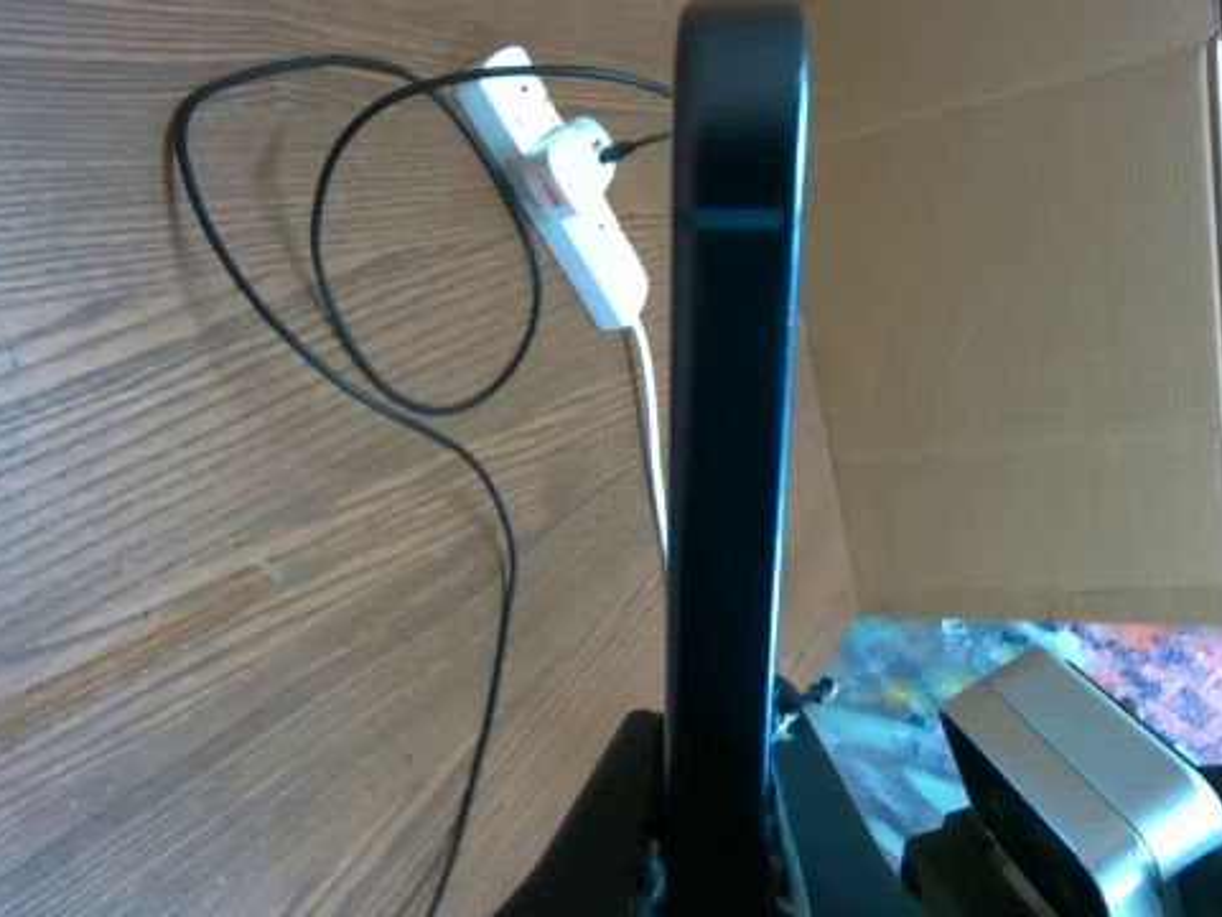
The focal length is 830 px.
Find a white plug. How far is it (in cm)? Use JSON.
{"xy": [543, 149], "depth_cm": 52.5}
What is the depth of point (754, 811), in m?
0.074
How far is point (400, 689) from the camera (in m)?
0.454
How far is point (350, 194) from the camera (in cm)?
44.8
